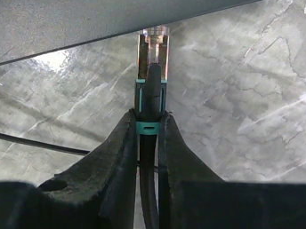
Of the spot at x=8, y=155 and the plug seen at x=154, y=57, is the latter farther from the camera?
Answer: No.
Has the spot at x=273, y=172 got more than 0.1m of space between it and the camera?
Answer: Yes.
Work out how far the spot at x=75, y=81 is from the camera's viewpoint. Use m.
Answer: 0.147m.
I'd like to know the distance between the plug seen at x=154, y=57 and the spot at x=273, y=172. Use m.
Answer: 0.078m.
